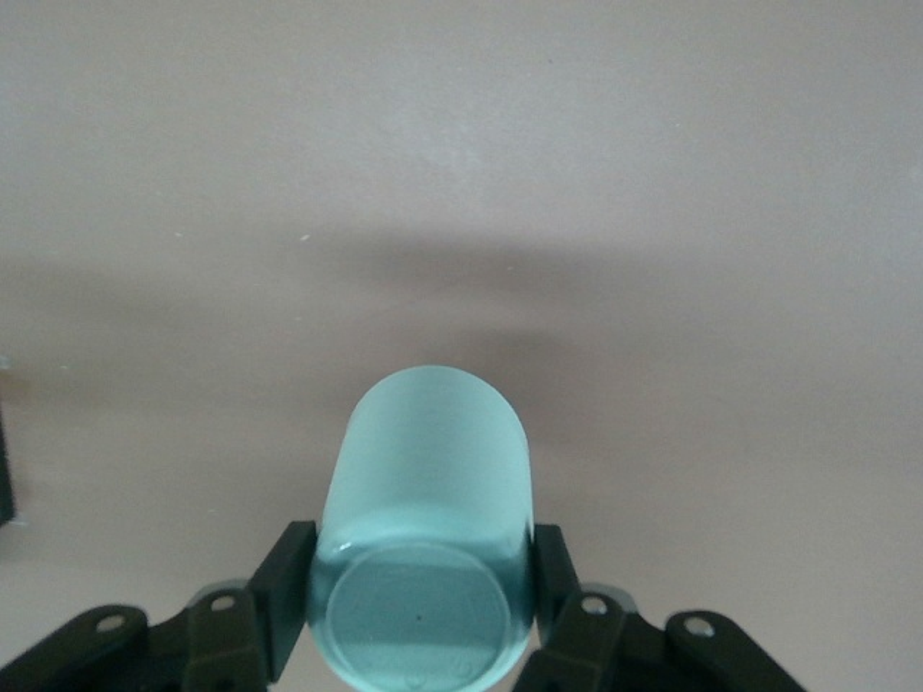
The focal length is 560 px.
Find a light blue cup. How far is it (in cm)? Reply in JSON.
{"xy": [421, 577], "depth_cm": 12.7}
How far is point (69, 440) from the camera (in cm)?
42.7
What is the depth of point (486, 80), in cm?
35.3
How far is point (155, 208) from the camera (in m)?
0.38
